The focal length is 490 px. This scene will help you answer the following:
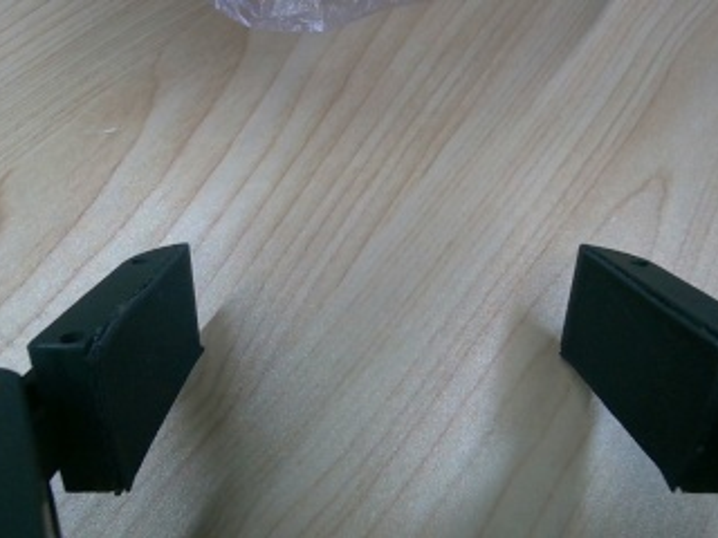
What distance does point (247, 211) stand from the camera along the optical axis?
117 millimetres

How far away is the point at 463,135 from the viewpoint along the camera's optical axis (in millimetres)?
129

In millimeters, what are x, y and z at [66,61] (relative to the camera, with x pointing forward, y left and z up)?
(137, 85, 60)

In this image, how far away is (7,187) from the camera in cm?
11.8

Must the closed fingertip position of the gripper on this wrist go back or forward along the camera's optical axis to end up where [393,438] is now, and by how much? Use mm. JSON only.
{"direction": "back", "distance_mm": 19}

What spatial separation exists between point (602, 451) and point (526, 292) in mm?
35

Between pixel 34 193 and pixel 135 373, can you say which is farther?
pixel 34 193

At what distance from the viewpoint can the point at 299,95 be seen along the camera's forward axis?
13.4 centimetres

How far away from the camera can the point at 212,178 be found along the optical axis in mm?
121

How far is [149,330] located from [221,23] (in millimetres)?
111

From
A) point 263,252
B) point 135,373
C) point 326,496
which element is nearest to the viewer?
point 135,373

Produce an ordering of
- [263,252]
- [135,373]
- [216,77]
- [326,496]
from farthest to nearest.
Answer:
[216,77] > [263,252] > [326,496] > [135,373]

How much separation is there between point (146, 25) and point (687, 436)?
6.47 inches

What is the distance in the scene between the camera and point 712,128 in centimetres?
13.3

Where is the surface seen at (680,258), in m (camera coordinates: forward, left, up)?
(0.115, -0.075, 0.002)

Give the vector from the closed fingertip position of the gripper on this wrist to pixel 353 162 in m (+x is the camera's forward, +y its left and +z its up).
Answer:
(0.011, 0.007, 0.035)

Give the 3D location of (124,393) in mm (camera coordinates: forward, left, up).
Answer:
(65, 32, -17)

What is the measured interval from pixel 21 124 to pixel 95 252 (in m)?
0.05

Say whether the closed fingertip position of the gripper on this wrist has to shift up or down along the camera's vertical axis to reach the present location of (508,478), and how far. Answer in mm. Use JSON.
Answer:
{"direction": "down", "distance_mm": 32}

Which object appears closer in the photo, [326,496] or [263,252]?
[326,496]

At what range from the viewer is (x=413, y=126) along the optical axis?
130mm

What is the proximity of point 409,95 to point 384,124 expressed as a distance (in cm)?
1.3

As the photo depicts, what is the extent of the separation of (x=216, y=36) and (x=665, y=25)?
13.6 cm

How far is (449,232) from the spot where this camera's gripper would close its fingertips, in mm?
23

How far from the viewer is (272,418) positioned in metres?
0.10

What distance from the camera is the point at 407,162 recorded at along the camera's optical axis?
4.91 inches

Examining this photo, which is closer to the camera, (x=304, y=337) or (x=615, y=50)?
(x=304, y=337)
